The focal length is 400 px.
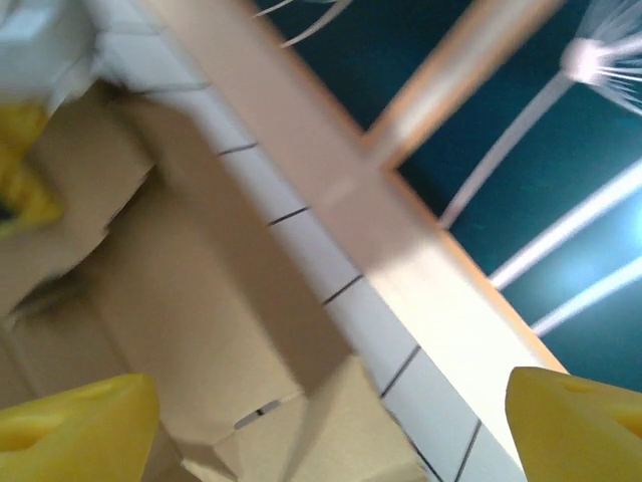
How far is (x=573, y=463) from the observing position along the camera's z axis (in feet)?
0.227

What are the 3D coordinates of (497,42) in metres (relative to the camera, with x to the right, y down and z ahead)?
(0.137, -0.157, 0.304)

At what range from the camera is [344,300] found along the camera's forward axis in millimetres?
411

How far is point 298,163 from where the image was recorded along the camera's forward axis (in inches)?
17.73

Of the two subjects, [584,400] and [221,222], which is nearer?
[584,400]

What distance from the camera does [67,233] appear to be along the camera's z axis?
7.75 inches

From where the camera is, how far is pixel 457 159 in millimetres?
350

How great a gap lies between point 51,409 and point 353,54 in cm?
37.5

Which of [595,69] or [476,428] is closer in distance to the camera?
[595,69]

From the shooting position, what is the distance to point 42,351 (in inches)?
9.47

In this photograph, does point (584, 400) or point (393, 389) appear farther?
point (393, 389)

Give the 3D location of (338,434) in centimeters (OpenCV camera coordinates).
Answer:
(0.8, 8.1, 17.0)

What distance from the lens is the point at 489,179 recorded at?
0.340 m

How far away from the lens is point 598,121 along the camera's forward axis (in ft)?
0.931

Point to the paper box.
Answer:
[180, 302]

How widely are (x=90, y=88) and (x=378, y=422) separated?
189mm

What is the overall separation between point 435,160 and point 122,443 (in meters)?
0.338

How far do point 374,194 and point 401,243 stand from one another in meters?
0.058
